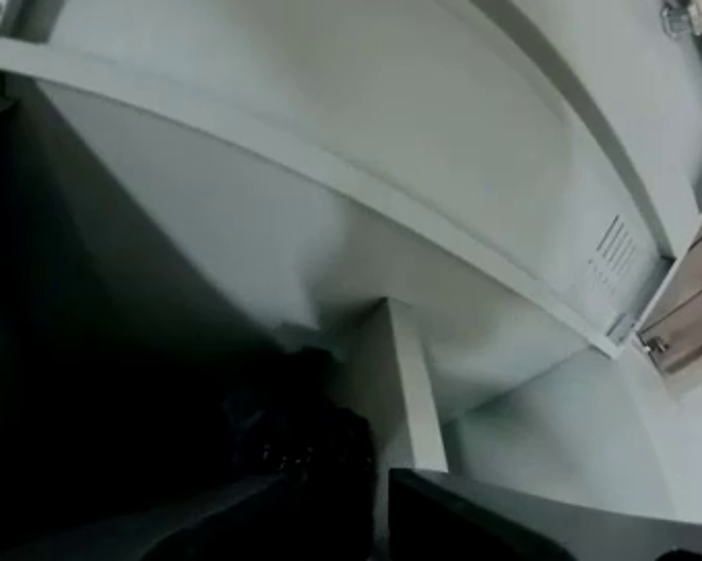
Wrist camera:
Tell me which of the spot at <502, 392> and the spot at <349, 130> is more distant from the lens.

the spot at <502, 392>

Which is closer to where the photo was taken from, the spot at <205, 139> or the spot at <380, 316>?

the spot at <205, 139>

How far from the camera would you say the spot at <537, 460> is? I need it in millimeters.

240 mm

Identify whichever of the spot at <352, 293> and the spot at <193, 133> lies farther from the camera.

the spot at <352, 293>

